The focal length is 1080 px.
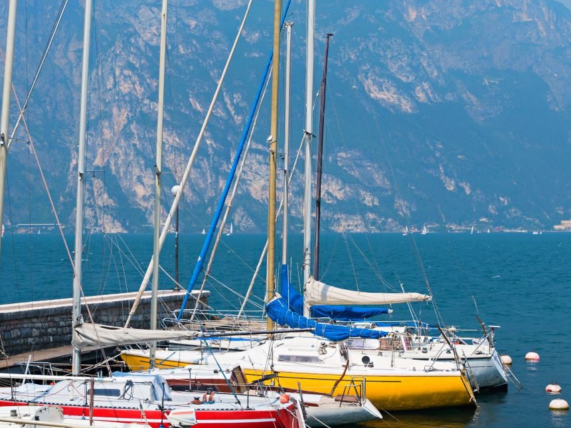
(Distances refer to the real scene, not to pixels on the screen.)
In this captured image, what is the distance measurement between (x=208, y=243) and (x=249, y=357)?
7.23 metres

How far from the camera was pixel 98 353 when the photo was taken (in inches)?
1775

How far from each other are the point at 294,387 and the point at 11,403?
11285 mm

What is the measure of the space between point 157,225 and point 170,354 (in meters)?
5.14

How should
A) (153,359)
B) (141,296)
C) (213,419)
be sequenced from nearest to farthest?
(213,419), (153,359), (141,296)

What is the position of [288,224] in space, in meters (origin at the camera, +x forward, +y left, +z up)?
(49.70, -0.14, -0.47)

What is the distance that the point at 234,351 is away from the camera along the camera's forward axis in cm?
4033

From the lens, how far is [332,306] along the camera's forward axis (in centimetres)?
4734

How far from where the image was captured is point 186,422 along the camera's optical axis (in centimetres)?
3067

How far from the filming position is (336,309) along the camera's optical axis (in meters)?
47.6

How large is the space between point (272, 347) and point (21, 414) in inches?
491

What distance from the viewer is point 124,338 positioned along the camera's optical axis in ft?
115

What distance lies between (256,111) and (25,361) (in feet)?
49.4

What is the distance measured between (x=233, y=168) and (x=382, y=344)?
1019 centimetres

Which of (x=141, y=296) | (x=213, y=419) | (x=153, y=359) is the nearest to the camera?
(x=213, y=419)

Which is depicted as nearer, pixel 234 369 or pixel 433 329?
pixel 234 369

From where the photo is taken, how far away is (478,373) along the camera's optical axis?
42.9 meters

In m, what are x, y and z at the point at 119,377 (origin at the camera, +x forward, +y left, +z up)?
(32.00, 4.81, -4.75)

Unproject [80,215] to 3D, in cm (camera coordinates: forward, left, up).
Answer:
(3432, 647, -5)

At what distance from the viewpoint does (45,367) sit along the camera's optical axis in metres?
39.1

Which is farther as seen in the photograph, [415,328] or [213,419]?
[415,328]

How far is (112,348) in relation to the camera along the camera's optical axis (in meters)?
44.3

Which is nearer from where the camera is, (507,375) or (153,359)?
(153,359)
